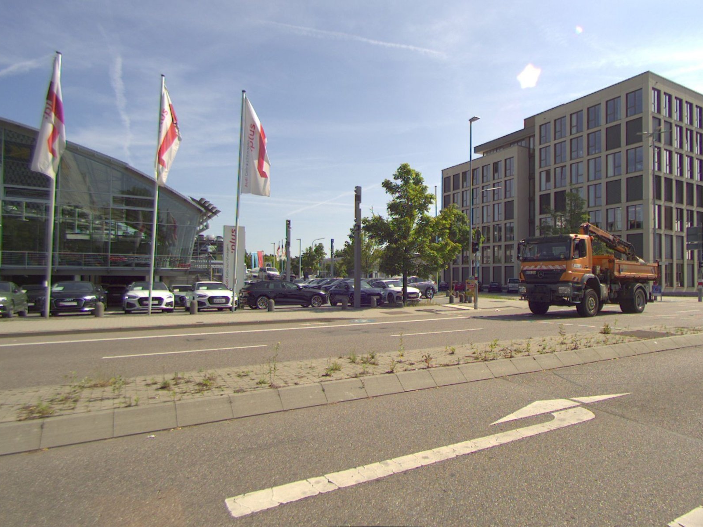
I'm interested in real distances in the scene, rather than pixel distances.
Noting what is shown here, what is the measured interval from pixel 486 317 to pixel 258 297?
12.0 meters

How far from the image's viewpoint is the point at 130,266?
1252 inches

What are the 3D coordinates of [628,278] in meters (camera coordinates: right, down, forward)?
(12.87, 0.67, 19.36)

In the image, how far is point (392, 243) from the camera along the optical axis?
20.7 metres

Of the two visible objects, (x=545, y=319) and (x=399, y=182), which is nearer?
(x=545, y=319)

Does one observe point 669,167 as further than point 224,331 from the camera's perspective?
Yes

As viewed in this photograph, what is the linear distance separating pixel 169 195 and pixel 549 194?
53241mm

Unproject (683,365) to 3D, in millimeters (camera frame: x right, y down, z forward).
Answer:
(5090, 1509, 6335)

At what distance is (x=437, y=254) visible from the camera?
23312 mm

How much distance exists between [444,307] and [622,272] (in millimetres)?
7516

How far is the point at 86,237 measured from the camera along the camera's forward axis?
204ft

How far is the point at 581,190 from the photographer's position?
58997mm

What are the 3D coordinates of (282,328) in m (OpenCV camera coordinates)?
(-1.91, 1.75, 12.25)

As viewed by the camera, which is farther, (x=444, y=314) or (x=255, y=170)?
(x=255, y=170)

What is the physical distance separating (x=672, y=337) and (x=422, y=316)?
7.86m

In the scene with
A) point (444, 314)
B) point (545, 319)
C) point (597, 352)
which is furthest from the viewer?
point (444, 314)

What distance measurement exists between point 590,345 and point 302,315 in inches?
396

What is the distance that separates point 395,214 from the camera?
22.8 meters

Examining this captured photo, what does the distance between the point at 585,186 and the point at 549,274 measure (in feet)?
165

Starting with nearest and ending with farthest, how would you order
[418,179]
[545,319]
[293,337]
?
1. [293,337]
2. [545,319]
3. [418,179]

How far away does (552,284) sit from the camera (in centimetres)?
1635

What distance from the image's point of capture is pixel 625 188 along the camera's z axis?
176 feet

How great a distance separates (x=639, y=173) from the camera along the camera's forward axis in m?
51.9
